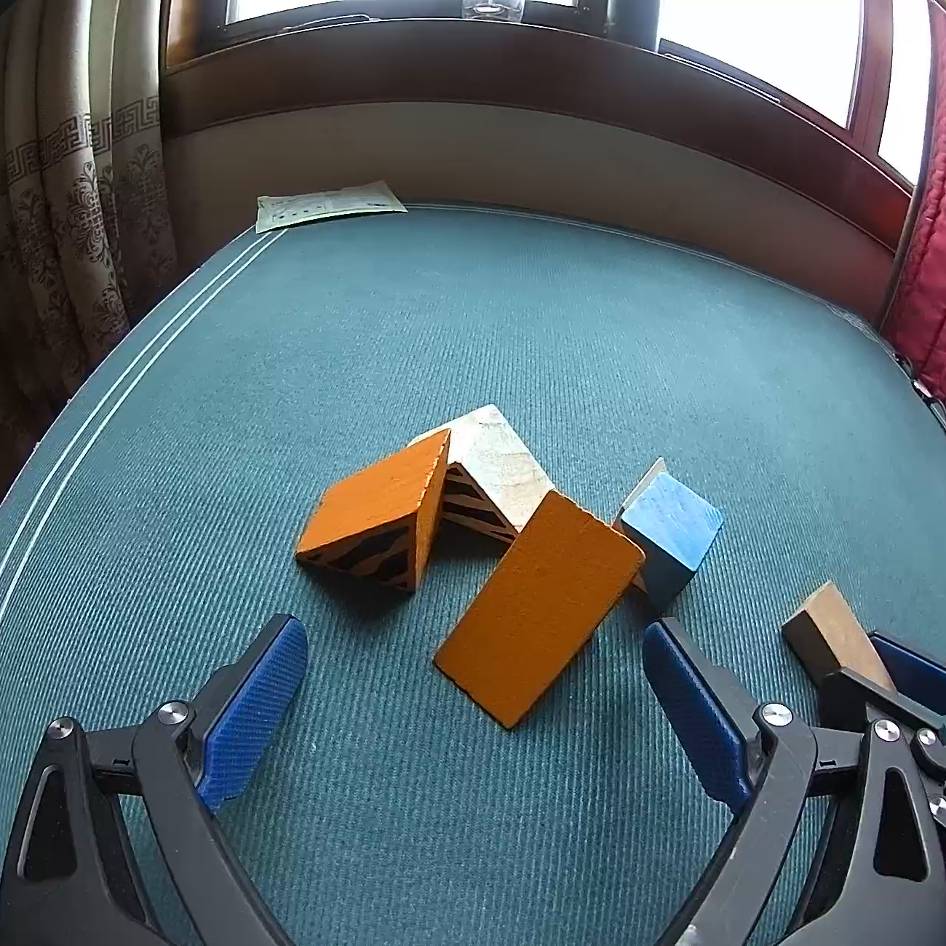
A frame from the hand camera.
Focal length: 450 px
From the image, the width of the orange slab at (558, 579) is estimated at 1in.
In camera coordinates, the orange slab at (558, 579) has a depth of 4in.
The distance from the camera to the blue cube at (675, 527) is 5in.
The paper sheet at (372, 199) has a depth from the camera of 15in.
